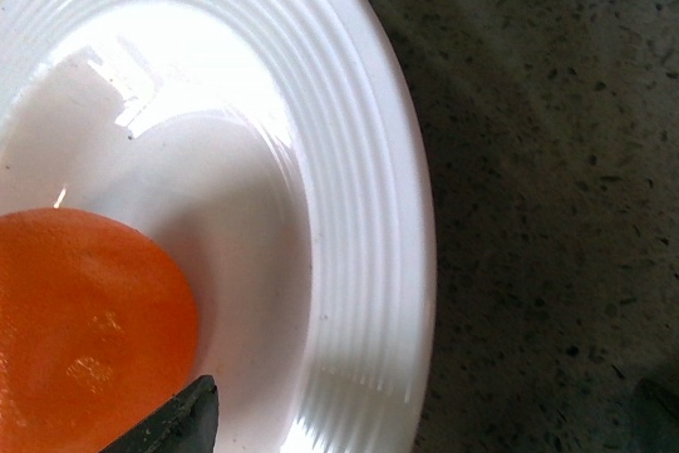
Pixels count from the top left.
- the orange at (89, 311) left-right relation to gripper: left
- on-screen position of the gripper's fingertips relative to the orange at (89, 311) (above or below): below
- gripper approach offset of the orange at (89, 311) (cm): 2.1
